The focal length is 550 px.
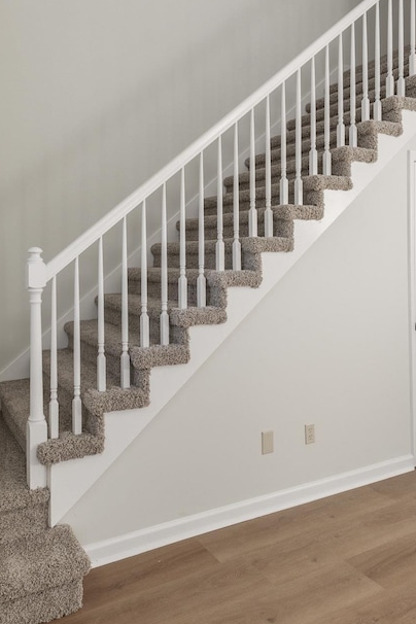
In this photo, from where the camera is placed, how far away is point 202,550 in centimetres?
277

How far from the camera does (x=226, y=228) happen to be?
3495 mm

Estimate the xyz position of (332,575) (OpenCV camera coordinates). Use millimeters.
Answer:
(533, 1128, 2593)

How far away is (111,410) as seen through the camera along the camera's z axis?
2.48 meters

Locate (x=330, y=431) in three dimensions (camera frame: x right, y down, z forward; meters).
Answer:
(0.70, 0.68, 3.36)

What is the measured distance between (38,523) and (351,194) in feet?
7.64

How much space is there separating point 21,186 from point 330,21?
128 inches

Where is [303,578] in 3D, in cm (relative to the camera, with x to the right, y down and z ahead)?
(40, 113, 257)

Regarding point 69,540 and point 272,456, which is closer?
point 69,540

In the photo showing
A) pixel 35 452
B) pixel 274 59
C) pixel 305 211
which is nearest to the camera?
pixel 35 452

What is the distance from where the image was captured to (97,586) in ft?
8.13

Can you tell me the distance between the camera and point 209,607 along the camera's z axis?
2.36 meters

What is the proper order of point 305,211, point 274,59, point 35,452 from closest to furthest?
point 35,452, point 305,211, point 274,59

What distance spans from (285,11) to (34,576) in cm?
442

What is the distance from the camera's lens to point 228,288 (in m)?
2.77

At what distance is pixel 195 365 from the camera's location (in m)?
2.73

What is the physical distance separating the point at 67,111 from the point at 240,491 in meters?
2.55

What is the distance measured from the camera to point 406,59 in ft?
13.1

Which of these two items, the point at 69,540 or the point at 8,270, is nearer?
the point at 69,540

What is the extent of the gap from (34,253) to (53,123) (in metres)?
1.61

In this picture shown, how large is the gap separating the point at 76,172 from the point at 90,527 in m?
2.16

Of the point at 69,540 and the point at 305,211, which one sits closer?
the point at 69,540

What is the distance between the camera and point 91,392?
248 centimetres
